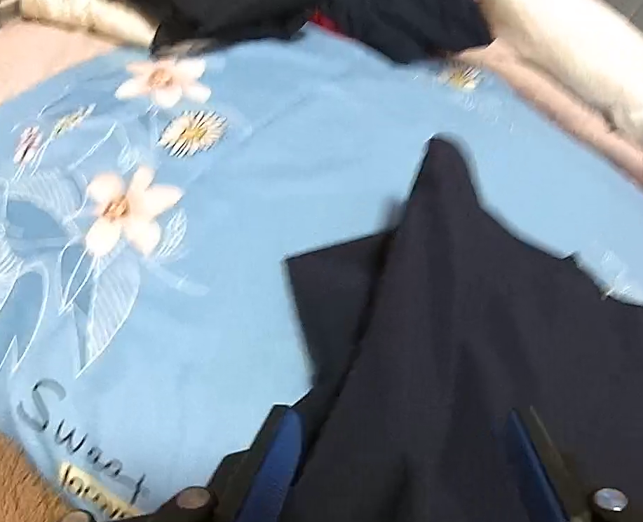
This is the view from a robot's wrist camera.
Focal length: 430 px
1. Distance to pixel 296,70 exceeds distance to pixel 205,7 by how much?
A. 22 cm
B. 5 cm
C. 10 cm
C
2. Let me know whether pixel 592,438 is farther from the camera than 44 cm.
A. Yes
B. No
B
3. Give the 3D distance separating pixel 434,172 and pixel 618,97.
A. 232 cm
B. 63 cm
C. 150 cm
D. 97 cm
B
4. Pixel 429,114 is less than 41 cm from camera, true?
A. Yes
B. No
B
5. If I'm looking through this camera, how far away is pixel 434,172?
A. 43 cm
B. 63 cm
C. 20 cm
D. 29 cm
D
